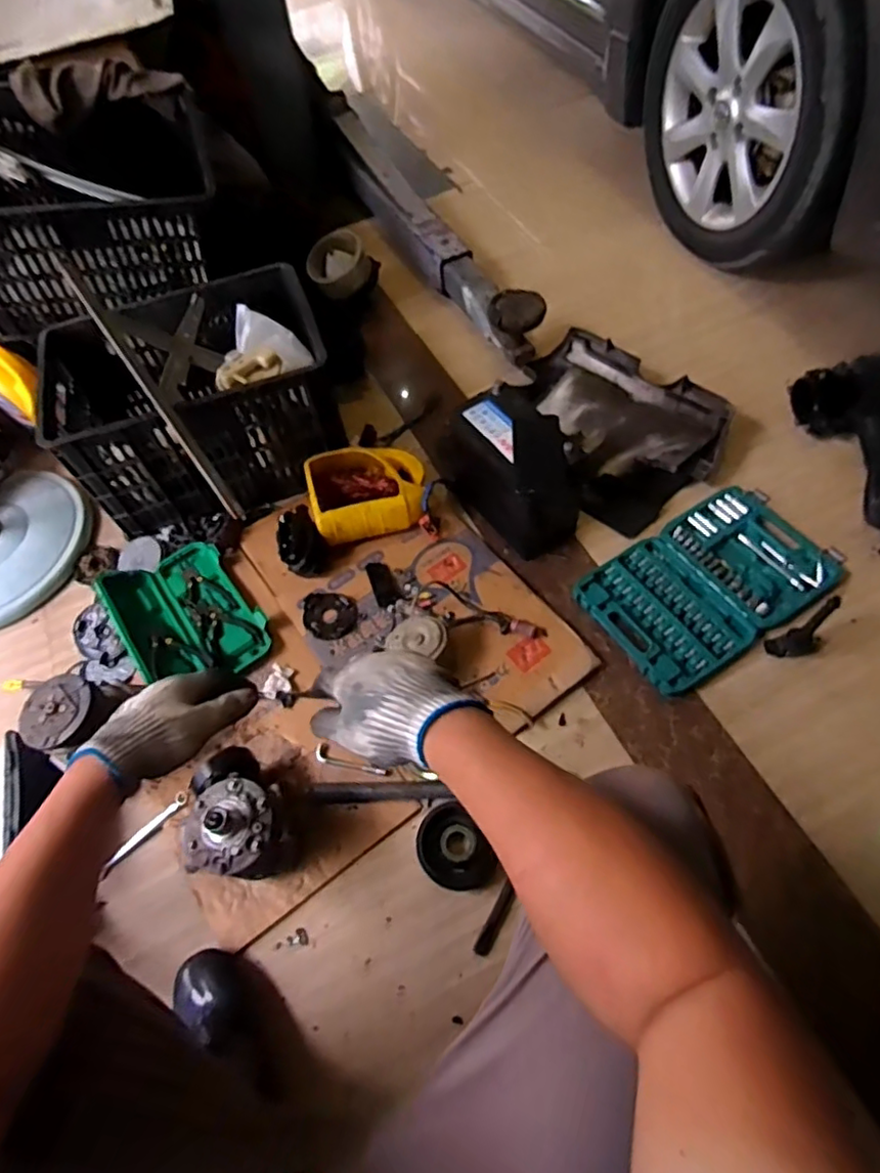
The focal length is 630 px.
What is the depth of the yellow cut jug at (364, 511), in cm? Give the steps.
Edge pixels: (306, 482), (426, 482)
Physical span ≈ 22.8 cm
Span in pixels = 426 − 306 = 120 px
Distance = focal length × physical span ÷ span in pixels = 630 × 22.8 ÷ 120 = 119.7 cm
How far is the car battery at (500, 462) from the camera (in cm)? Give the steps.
Edge pixels: (453, 414), (576, 526)
Physical span ≈ 29.9 cm
Span in pixels = √((576 − 453)² + (526 − 414)²) = 166 px
Distance = focal length × physical span ÷ span in pixels = 630 × 29.9 ÷ 166 = 113.5 cm
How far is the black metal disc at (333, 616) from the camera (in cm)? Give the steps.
Edge pixels: (302, 616), (359, 616)
Physical span ≈ 10.2 cm
Span in pixels = 359 − 302 = 57 px
Distance = focal length × physical span ÷ span in pixels = 630 × 10.2 ÷ 57 = 112.7 cm
